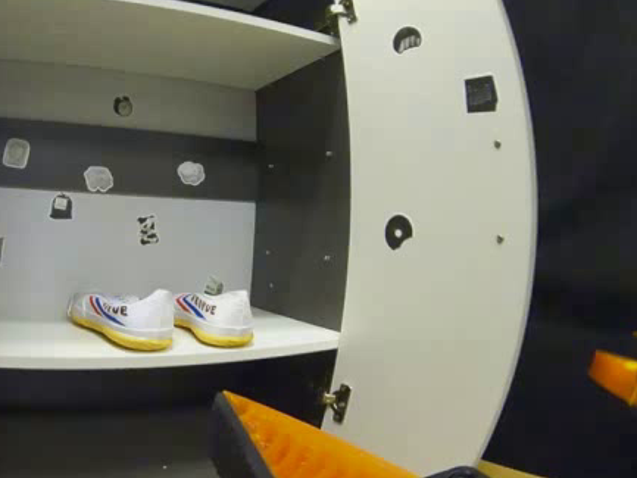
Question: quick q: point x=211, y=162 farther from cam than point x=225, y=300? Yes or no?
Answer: Yes.

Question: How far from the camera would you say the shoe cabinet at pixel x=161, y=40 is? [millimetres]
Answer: 553

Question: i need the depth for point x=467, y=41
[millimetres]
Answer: 430

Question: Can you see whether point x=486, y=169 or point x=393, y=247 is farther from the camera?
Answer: point x=393, y=247

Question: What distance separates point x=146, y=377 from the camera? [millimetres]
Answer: 672

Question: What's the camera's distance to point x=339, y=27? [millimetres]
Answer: 600

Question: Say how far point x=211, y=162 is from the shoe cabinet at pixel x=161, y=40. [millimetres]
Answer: 252

